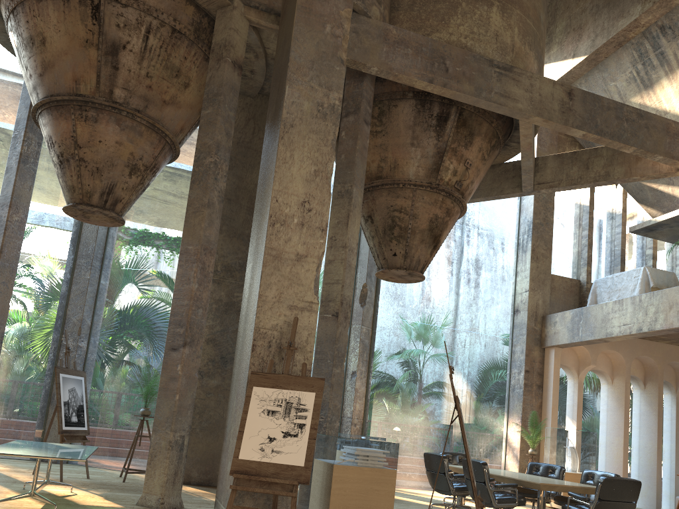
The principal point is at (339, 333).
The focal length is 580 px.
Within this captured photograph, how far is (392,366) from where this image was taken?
174 feet

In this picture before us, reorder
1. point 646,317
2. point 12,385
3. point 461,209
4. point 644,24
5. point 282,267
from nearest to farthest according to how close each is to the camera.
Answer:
point 282,267
point 461,209
point 646,317
point 644,24
point 12,385

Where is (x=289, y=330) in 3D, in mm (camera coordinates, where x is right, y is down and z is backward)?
(-496, -29, -5776)

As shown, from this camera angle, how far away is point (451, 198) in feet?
30.0

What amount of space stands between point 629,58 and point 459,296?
43669mm

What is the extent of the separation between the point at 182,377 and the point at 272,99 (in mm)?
3433

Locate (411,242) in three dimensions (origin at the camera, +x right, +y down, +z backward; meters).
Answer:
(1.13, -1.42, -9.17)

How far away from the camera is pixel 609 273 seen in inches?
1965

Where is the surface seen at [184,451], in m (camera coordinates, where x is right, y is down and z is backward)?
(-1.82, 1.39, -6.83)

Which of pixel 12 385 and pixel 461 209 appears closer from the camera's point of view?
pixel 461 209

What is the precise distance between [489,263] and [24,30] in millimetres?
52895

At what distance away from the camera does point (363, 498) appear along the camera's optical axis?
6.22 m

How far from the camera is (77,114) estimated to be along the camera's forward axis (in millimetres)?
7517

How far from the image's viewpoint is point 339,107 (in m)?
6.24

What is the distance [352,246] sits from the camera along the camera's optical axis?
7749 mm

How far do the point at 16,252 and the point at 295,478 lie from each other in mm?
6812

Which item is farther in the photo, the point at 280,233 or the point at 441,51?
the point at 441,51

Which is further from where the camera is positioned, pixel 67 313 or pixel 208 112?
pixel 67 313

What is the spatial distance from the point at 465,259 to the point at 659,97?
4443 cm

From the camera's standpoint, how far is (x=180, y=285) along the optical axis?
7.02 metres

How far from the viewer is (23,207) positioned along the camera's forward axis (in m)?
9.24

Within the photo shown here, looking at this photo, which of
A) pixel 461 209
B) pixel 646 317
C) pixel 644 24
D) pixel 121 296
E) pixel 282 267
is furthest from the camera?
pixel 121 296

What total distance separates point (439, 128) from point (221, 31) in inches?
131
